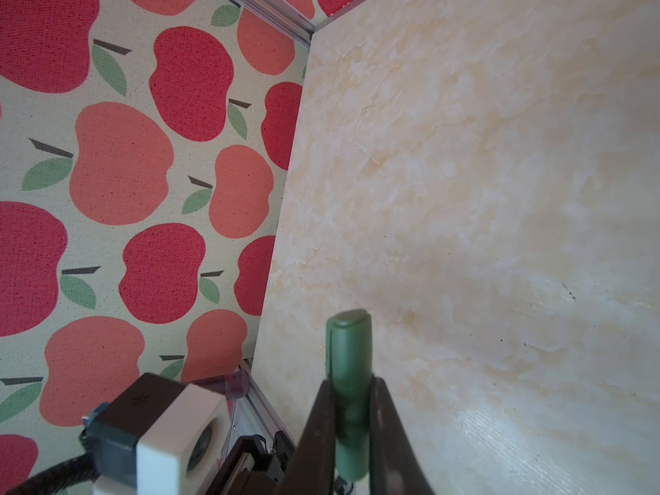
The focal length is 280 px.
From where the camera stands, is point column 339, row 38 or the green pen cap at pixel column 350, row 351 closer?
The green pen cap at pixel column 350, row 351 is closer to the camera.
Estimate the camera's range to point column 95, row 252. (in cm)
Depth: 49.7 centimeters.
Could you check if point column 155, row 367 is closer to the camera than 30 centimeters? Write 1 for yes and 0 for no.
0
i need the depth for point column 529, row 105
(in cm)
Depth: 24.1 centimeters.
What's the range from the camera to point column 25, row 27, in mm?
It's about 404 millimeters away.
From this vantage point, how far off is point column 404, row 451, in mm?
Point column 404, row 451 sits about 64 millimeters away.
